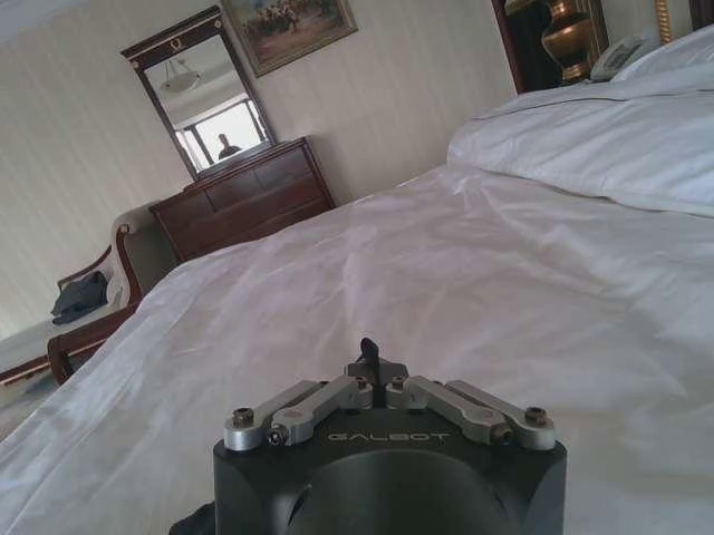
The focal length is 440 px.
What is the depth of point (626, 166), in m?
0.596
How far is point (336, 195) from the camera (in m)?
3.428
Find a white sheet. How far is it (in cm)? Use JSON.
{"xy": [561, 301], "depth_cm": 46.6}
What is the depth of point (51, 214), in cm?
337.1
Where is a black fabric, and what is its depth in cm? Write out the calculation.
Location: (83, 295)
Edges: (51, 312), (106, 284)
Size in the image = sqrt((106 - 51)^2 + (312 - 284)^2) = 62 px
Physical size: about 42.3 cm
Distance from the camera = focal length * physical size / size in the image = 440 * 42.3 / 62 = 300.2 cm
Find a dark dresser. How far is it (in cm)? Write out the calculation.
Location: (276, 190)
Edges: (168, 235), (318, 170)
Size in the image = sqrt((318 - 168)^2 + (235 - 170)^2) = 163 px
Physical size: about 112.1 cm
Distance from the camera = focal length * physical size / size in the image = 440 * 112.1 / 163 = 302.6 cm
